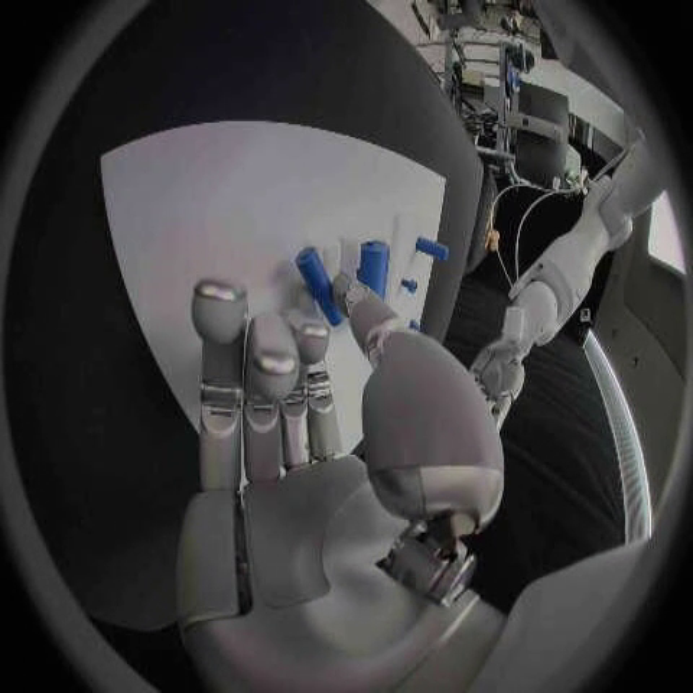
1. As seen in the photo, which lies farther from the camera: the point at (214, 224) or the point at (445, 221)?
the point at (445, 221)
2. How far does the point at (407, 302) lie from the point of view of this shot?
295 millimetres
3. Identify whichever of the point at (348, 370) and the point at (275, 152) lies farther from the camera.
the point at (348, 370)
4. How far is the point at (417, 160) from where the picture was taken?
191 millimetres
5. Tell me how far it is between the point at (195, 406) and the point at (275, 152).
143 millimetres
6. Give the depth of the point at (195, 406) relative to the camera.
111 millimetres
7. Between the point at (348, 370) and the point at (214, 224), what's the distance?
190 millimetres
